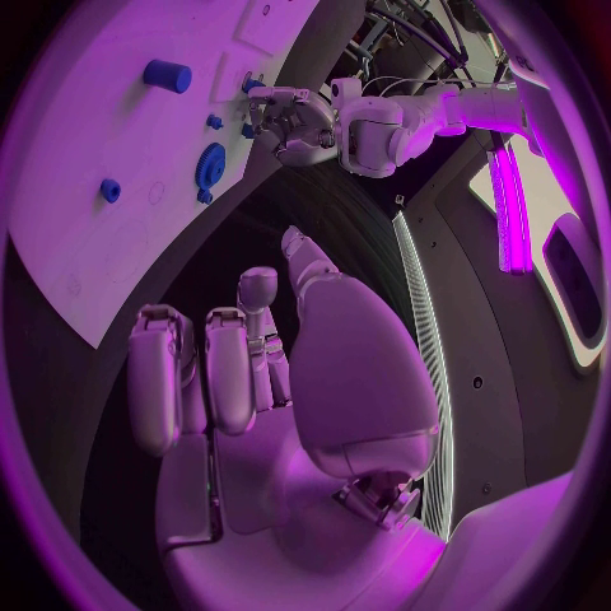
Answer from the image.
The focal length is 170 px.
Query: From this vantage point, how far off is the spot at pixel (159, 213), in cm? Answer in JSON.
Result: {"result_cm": 16}
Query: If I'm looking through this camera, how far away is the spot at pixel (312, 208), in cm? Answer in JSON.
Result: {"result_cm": 122}
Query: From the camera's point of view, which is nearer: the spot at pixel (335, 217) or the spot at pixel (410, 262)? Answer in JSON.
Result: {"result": "spot at pixel (335, 217)"}
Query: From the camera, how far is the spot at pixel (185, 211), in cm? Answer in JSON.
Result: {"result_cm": 22}
